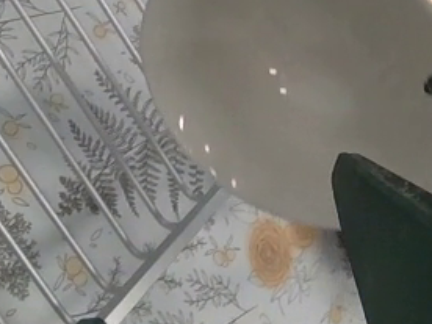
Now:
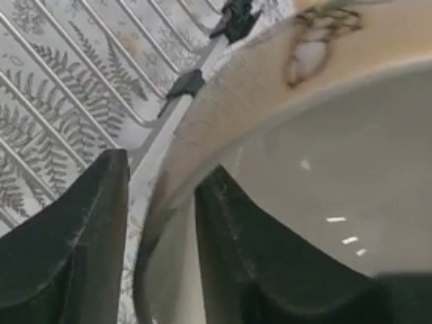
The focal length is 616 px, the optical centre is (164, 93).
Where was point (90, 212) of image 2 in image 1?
on the gripper
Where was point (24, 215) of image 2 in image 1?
[115, 214]
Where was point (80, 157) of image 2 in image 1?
[175, 171]
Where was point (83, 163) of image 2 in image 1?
[177, 178]
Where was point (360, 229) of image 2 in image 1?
hidden
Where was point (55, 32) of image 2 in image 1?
hidden
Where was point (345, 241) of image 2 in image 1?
hidden
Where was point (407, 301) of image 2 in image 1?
on the gripper
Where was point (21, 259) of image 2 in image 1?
on the gripper
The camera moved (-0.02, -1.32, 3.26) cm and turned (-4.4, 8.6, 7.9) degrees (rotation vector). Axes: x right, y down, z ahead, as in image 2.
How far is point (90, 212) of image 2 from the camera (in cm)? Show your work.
Match in image 1: it moves with the camera, so can't triangulate
Depth ≈ 10.2 cm
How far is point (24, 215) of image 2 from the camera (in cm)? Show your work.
Match in image 1: (115, 214)
Lens distortion: small
Without the rotation = (115, 214) rotated by (4.4, -8.6, -7.9) degrees = (36, 180)
Shift in y = 180 - 215 = -35 px
Pixels from centre = 180 - 93 = 87 px
Depth = (focal length × move down - pixels from centre × move ahead) / shift = (616 × (-1.32) - 87 × 3.26) / (-35) = (-813.12 - 283.62) / (-35) = -1096.74 / (-35) = 31.3 cm
